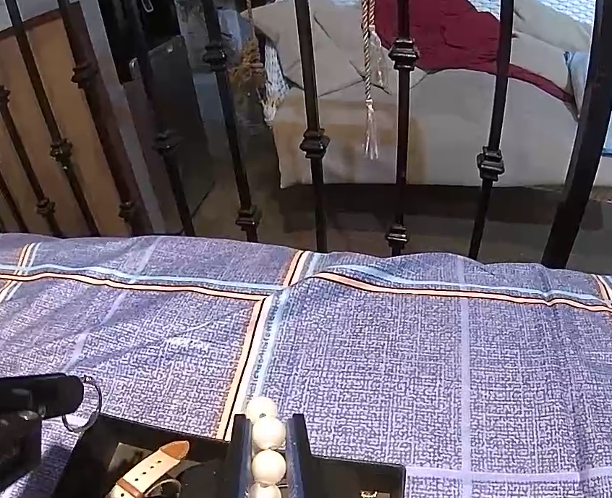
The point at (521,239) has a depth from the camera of 118.8 centimetres.
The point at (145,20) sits 106.2 centimetres from the camera.
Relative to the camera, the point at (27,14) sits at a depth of 54.4 centimetres.
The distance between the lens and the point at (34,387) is 15.4 centimetres.
